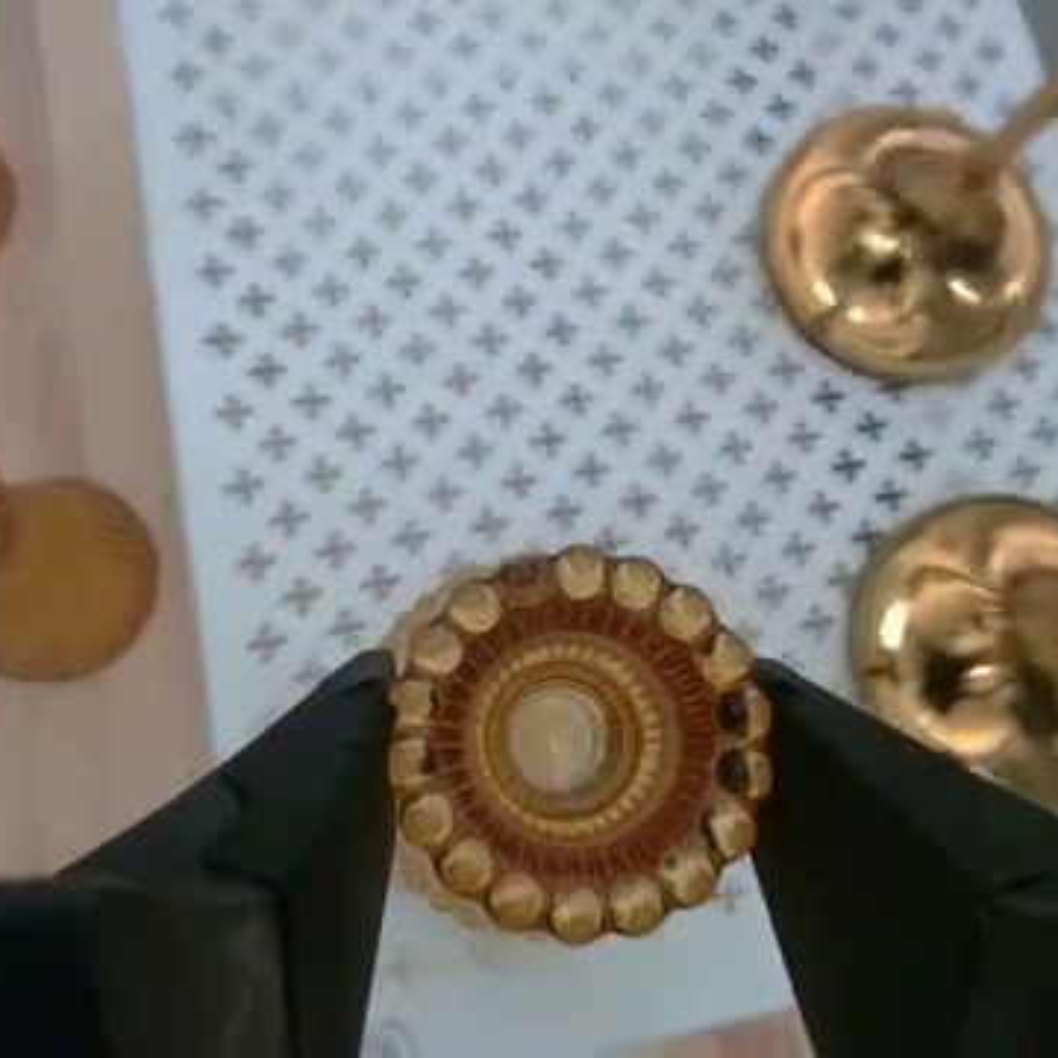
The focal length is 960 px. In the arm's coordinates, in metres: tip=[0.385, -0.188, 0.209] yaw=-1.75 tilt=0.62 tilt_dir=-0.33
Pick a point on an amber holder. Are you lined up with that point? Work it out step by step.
Amber holder: pixel (565, 745)
Going straight down, the gripper lands at: (568, 695)
Error right in the picture ≈ -0.003 m
Error up in the picture ≈ -0.006 m
Picture right, in the arm's axes = (cos(yaw), sin(yaw)) = (cos(-1.75), sin(-1.75)) = (-0.178, -0.984)
Picture up, in the arm's axes = (-sin(yaw), cos(yaw)) = (0.984, -0.178)
Move = error right × picture right + error up × picture up = -0.003 × (-0.178, -0.984) + (-0.006) × (0.984, -0.178) = (-0.005, 0.004) m
Goal = tip + move = (0.385, -0.188) + (-0.005, 0.004) = (0.380, -0.184) m
Distance to move = √((-0.005)² + 0.004²) = 0.006 m
Lined up (within 0.02 m)? 0.006 < 0.02, so yes
